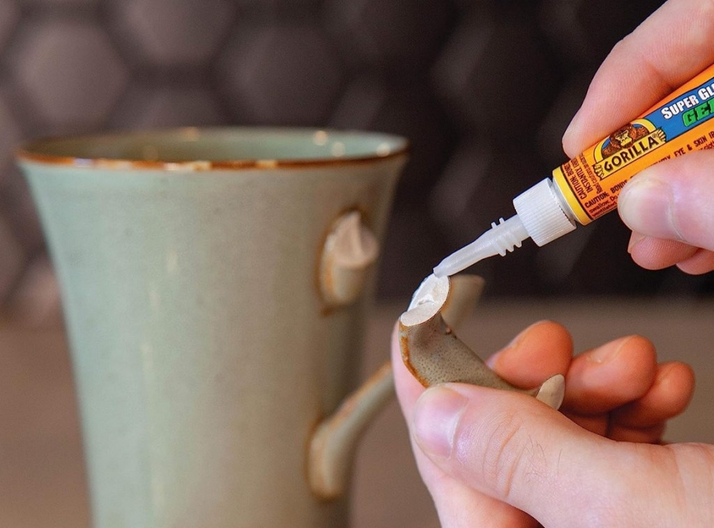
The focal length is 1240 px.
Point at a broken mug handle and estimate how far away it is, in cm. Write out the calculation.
Location: (367, 406)
Edges: (309, 485), (473, 277)
Size in the image = √((473 − 309)² + (485 − 277)²) = 265 px
True size ≈ 6.6 cm
Distance from the camera = focal length × true size / size in the image = 1240 × 6.6 / 265 = 30.9 cm
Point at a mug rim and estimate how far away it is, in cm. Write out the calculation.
Location: (201, 164)
Edges: (15, 152), (406, 146)
Size in the image = √((406 − 15)² + (152 − 146)²) = 391 px
True size ≈ 9.4 cm
Distance from the camera = focal length × true size / size in the image = 1240 × 9.4 / 391 = 29.8 cm
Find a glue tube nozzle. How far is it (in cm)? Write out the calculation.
Location: (485, 246)
Edges: (434, 274), (523, 226)
Size in the image = √((523 − 434)² + (274 − 226)²) = 101 px
True size ≈ 2.3 cm
Distance from the camera = focal length × true size / size in the image = 1240 × 2.3 / 101 = 28.2 cm
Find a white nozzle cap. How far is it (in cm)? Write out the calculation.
Location: (542, 213)
Edges: (530, 188), (556, 237)
Size in the image = √((556 − 530)² + (237 − 188)²) = 55 px
True size ≈ 1.3 cm
Distance from the camera = focal length × true size / size in the image = 1240 × 1.3 / 55 = 29.3 cm
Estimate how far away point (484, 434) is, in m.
0.265
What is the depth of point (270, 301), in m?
0.294
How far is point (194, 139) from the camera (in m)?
0.366
